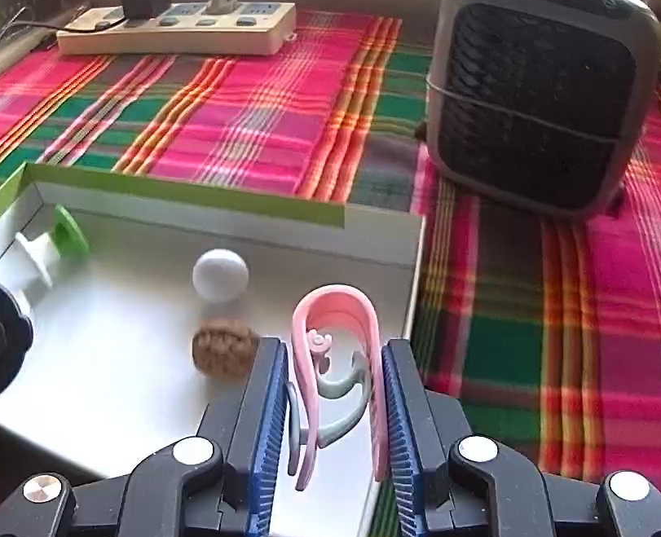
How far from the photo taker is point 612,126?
20.4 centimetres

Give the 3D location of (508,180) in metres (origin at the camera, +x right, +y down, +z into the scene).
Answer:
(0.095, -0.046, 0.254)

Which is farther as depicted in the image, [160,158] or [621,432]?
[160,158]

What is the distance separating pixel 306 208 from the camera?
0.757 ft

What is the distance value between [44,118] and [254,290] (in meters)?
0.271

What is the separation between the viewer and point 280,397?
0.337ft

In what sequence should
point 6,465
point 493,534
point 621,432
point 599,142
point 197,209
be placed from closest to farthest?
point 493,534 < point 6,465 < point 621,432 < point 599,142 < point 197,209

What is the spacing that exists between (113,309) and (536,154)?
0.737 ft

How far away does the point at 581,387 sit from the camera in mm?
200

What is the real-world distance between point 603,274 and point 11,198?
1.105 feet

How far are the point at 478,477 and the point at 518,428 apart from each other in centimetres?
13.0

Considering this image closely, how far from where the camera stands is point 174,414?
195 millimetres

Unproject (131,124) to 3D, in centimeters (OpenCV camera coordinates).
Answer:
(-14.7, -10.5, 33.9)

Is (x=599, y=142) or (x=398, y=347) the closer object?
(x=398, y=347)

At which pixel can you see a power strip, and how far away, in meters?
(178, 28), 0.404 meters

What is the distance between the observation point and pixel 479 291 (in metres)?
0.236

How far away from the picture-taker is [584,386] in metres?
0.200

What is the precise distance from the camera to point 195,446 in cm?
8.0

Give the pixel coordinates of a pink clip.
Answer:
[332, 334]

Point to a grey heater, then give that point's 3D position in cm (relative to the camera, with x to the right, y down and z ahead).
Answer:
(540,89), at (10.1, -8.4, 21.3)
